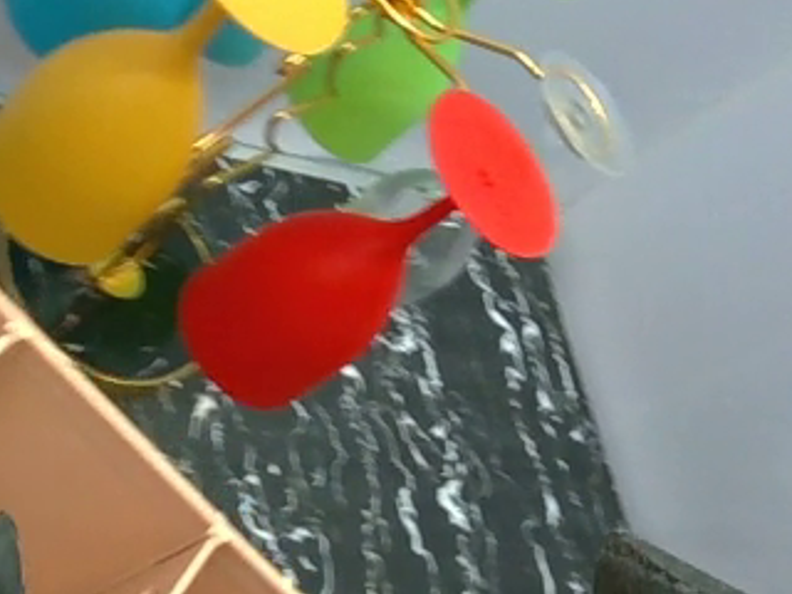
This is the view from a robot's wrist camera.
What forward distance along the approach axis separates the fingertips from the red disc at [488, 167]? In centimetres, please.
24.5 centimetres

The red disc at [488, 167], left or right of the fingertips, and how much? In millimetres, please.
69 millimetres right

